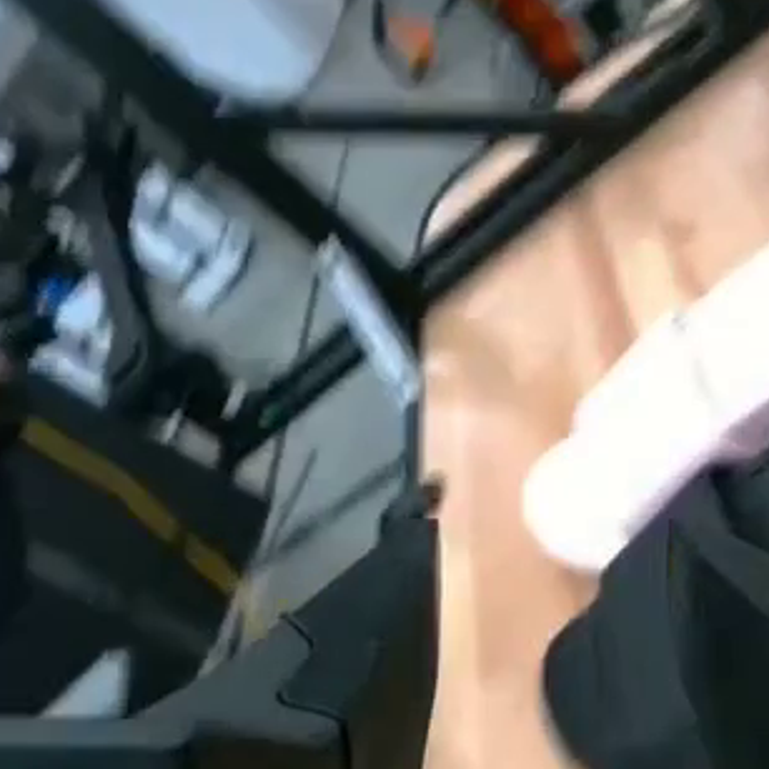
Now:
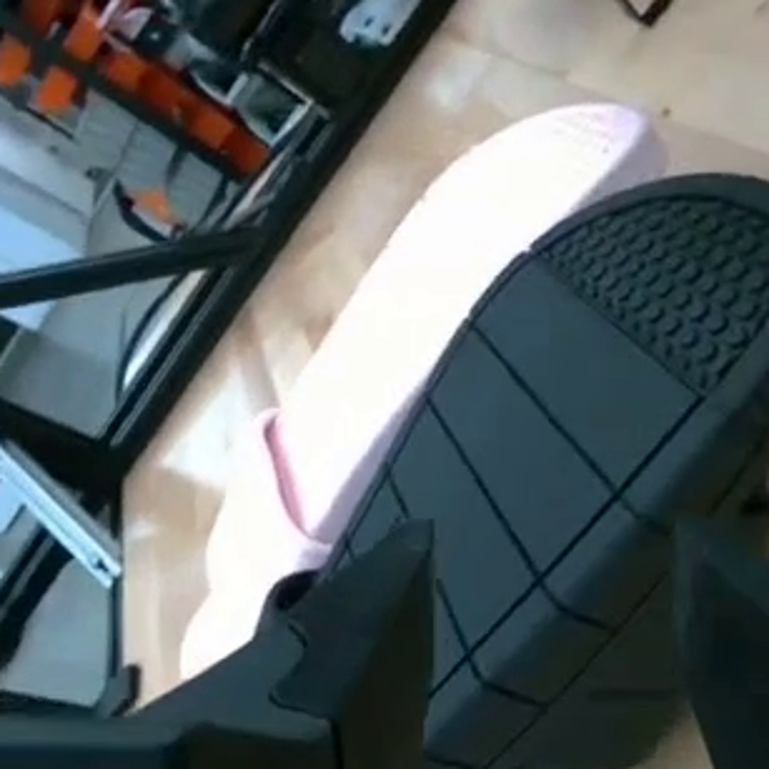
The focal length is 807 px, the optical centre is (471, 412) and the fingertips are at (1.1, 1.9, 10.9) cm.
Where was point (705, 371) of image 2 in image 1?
out of view
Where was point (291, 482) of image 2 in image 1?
[701, 378]
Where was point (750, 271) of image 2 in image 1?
out of view
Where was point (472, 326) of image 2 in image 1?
out of view
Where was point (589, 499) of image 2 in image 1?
out of view
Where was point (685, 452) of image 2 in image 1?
out of view
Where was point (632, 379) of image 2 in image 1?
out of view
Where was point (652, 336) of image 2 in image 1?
out of view
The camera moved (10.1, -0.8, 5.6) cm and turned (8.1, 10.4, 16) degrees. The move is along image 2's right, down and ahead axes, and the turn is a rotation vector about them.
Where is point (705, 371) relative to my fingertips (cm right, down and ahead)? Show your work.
Match in image 1: out of view, so can't triangulate
Depth by eye ≈ 15.8 cm
Right of the camera = (x - centre x) · depth / focal length = (705 - 471) · 15.8 / 807 = 4.6 cm
Down from the camera = (y - centre y) · depth / focal length = (371 - 412) · 15.8 / 807 = -0.8 cm
From the fingertips = (right, down, depth) - fingertips = (4.6, -0.8, 15.8) - (1.1, 1.9, 10.9) = (3.5, -2.7, 4.9) cm
If I closed now, would that point be between the fingertips? no
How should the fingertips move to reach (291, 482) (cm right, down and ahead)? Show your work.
Match in image 1: (701, 378)
Lens distortion: small
Without the rotation = (701, 378) rotated by (-8.1, -10.4, -16) degrees = (548, 450)
Disparity in x = 548 - 291 = 257 px
Pixels from centre = 548 - 471 = 77 px
Depth = (focal length · move right - pixels from centre · move ahead) / disparity = (807 · 10.1 - 77 · 5.6) / 257 = (8150.7 - 431.2) / 257 = 7719.5 / 257 = 30.0 cm
Right of the camera = (x - centre x) · depth / focal length = (291 - 471) · 30.0 / 807 = -6.7 cm
Down from the camera = (y - centre y) · depth / focal length = (482 - 412) · 30.0 / 807 = 2.6 cm
From the fingertips = (right, down, depth) - fingertips = (-6.7, 2.6, 30.0) - (1.1, 1.9, 10.9) = (-7.8, 0.7, 19.1) cm
If I closed now, would that point be between the fingertips? no
